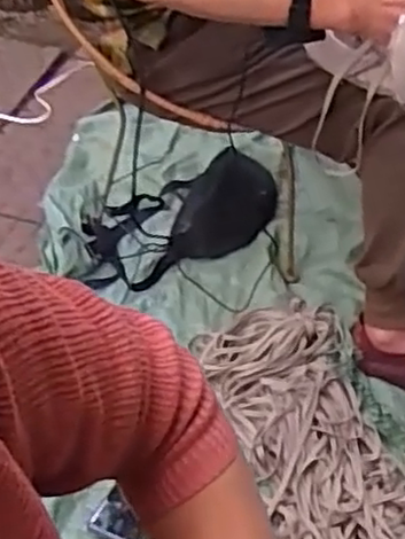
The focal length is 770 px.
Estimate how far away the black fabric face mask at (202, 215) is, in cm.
131.3
